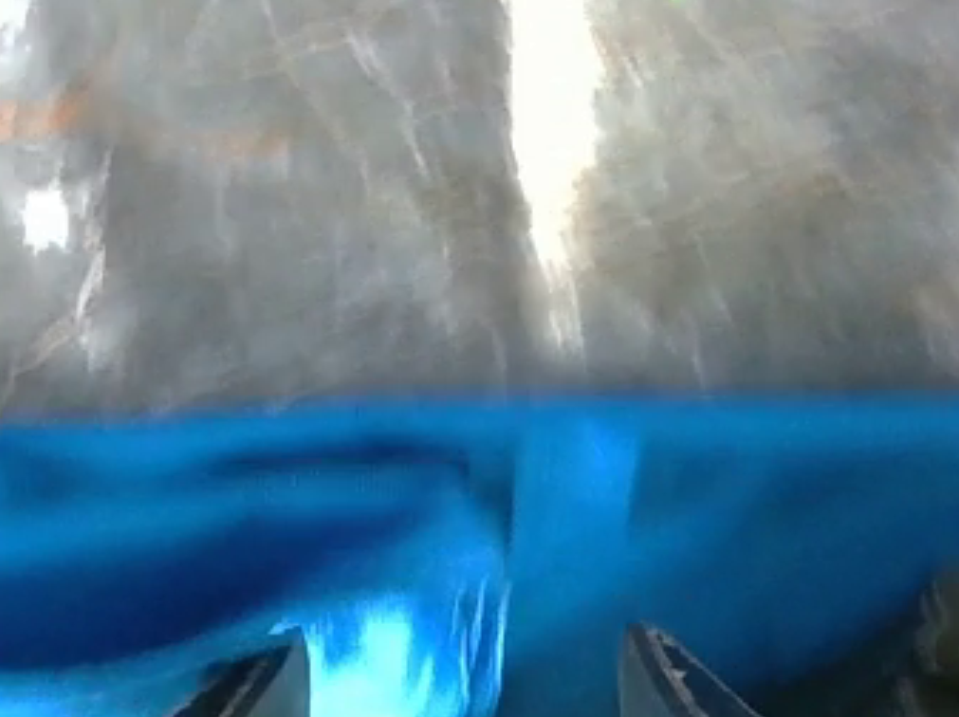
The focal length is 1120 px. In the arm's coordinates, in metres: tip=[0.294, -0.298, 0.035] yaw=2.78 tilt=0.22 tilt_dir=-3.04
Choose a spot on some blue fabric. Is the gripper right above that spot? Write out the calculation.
Blue fabric: at (462, 553)
Spot straight below the gripper: (443, 578)
Error right in the image ≈ 0.003 m
Error up in the image ≈ 0.003 m
Image right, in the arm's axes = (cos(yaw), sin(yaw)) = (cos(2.78), sin(2.78)) = (-0.935, 0.354)
Image up, in the arm's axes = (-sin(yaw), cos(yaw)) = (-0.354, -0.935)
Move = error right · image right + error up · image up = 0.003 · (-0.935, 0.354) + 0.003 · (-0.354, -0.935) = (-0.004, -0.002) m
New position = tip + move = (0.294, -0.298) + (-0.004, -0.002) = (0.290, -0.300) m
Distance to move = √((-0.004)² + (-0.002)²) = 0.004 m
Lined up (within 0.02 m)? 0.004 < 0.02, so yes
